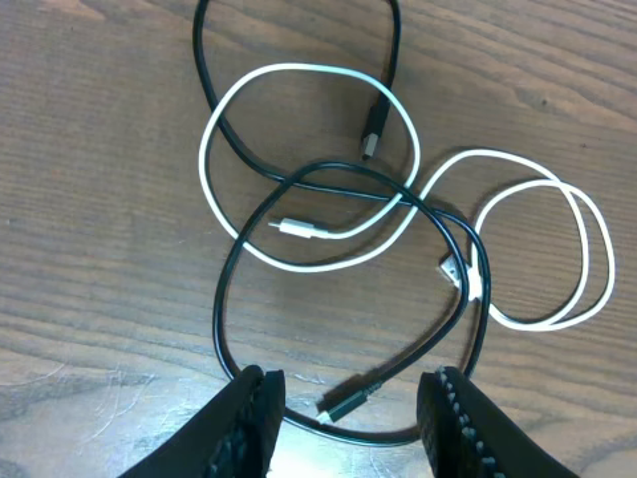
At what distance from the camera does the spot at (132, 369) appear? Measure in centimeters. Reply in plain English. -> From the lens, the spot at (132, 369) is about 22.0 cm away.
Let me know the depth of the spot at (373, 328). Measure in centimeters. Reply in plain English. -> The camera is separated from the spot at (373, 328) by 23.1 cm.
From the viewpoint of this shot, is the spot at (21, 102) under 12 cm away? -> nope
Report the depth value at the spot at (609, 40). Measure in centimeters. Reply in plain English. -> The spot at (609, 40) sits 26.8 cm from the camera.
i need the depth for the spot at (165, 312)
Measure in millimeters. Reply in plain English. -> The spot at (165, 312) lies at roughly 224 mm from the camera.
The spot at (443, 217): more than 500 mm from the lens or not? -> nope
